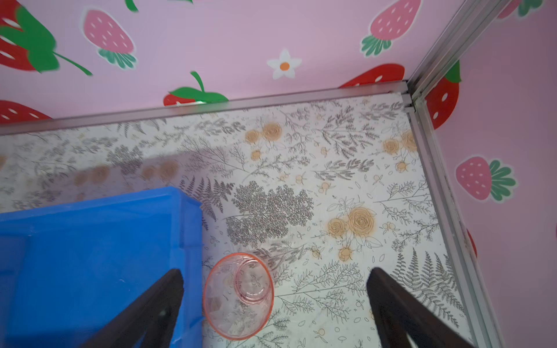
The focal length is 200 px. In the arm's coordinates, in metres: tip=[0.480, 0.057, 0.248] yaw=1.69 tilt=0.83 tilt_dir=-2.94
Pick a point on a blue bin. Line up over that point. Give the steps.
Blue bin: at (86, 254)
Spot straight below the gripper: (287, 258)
Offset right in the picture ≈ -0.353 m
Offset up in the picture ≈ 0.008 m
Picture right, in the arm's axes = (cos(yaw), sin(yaw)) = (cos(1.69), sin(1.69)) = (-0.119, 0.993)
Picture up, in the arm's axes = (-sin(yaw), cos(yaw)) = (-0.993, -0.119)
Move = offset right × picture right + offset up × picture up = -0.353 × (-0.119, 0.993) + 0.008 × (-0.993, -0.119) = (0.034, -0.351) m
New position = tip + move = (0.480, 0.057) + (0.034, -0.351) = (0.514, -0.294) m
Distance to move = √(0.034² + (-0.351)²) = 0.353 m
Lined up before the move (within 0.02 m)? 0.353 ≥ 0.02, so no
